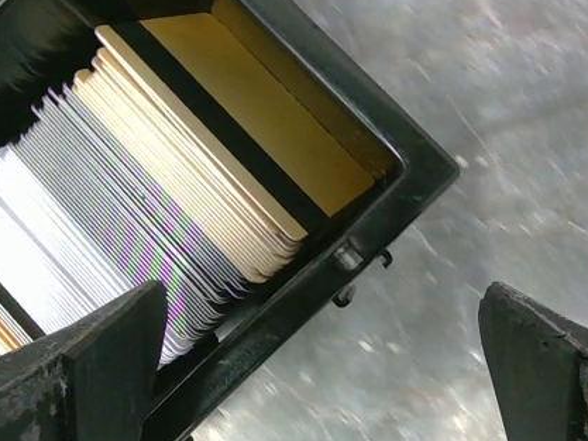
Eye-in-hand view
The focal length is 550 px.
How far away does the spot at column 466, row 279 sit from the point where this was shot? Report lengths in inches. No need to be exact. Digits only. 8
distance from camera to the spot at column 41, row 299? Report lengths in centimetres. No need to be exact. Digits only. 17
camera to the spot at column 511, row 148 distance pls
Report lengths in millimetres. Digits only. 201
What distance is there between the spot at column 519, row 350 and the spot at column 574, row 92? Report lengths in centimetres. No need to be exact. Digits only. 12
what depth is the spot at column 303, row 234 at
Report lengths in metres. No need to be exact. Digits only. 0.16
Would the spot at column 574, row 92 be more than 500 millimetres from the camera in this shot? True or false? false
